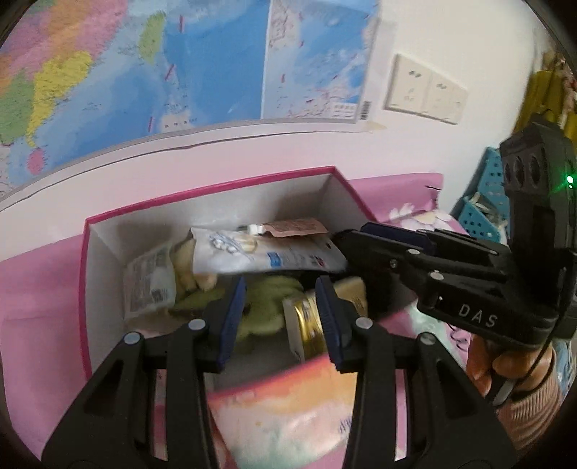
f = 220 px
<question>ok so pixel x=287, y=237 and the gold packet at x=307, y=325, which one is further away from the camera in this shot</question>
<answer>pixel x=287, y=237</answer>
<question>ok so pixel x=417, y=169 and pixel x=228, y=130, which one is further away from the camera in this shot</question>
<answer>pixel x=417, y=169</answer>
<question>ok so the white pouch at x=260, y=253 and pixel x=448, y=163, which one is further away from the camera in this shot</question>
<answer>pixel x=448, y=163</answer>
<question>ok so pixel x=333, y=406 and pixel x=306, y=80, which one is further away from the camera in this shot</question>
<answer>pixel x=306, y=80</answer>
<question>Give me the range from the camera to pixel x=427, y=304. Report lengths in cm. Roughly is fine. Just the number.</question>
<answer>7</answer>
